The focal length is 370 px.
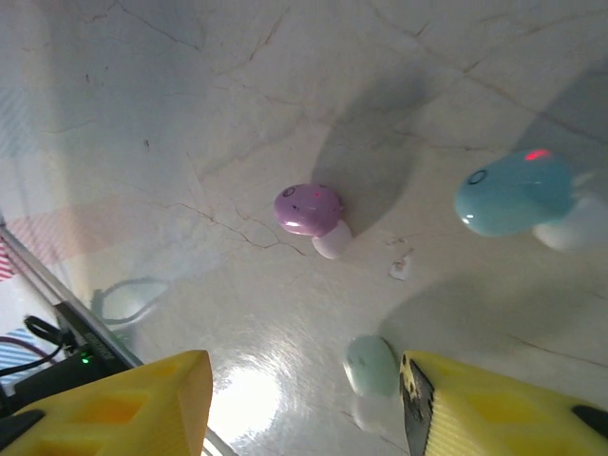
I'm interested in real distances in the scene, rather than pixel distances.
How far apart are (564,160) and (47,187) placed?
0.351m

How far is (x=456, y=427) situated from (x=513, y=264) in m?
0.044

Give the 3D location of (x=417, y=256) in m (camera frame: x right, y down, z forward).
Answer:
(0.033, 0.008, 0.104)

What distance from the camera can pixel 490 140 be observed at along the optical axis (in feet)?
0.273

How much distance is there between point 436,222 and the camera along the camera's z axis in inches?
3.83

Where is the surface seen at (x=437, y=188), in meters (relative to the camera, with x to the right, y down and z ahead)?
(0.035, -0.010, 0.094)

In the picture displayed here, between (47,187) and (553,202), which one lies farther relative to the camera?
(47,187)

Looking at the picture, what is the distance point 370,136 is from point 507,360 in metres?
0.069

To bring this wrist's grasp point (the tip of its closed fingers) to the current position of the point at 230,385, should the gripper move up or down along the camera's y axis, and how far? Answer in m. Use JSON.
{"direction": "down", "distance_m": 0.049}

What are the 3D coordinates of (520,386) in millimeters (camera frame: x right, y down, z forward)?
(42, 30, 70)

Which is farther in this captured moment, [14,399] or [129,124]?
[14,399]

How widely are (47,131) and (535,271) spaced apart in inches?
12.05

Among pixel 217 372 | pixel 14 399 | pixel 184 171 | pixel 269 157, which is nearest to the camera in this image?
pixel 269 157

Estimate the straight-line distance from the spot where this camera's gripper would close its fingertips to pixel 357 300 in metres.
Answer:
0.037

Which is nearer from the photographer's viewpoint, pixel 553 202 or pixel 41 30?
pixel 553 202

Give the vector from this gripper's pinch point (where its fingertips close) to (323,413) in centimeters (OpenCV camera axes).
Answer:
(0.8, 4.1, 6.1)

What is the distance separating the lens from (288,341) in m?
0.155

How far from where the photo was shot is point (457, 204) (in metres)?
0.082

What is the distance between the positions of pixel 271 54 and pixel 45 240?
0.351 m

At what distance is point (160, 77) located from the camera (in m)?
0.157

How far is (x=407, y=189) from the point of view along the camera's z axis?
0.100 metres

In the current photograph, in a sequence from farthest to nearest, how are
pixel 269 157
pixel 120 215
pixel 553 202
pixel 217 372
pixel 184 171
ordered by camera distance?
pixel 120 215 > pixel 217 372 > pixel 184 171 > pixel 269 157 > pixel 553 202

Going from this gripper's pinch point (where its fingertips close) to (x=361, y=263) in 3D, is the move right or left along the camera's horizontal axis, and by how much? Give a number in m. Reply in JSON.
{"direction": "right", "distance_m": 0.018}

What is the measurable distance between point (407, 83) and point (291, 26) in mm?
40

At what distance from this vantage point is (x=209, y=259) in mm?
175

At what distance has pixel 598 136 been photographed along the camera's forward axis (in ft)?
0.232

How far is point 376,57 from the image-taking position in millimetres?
94
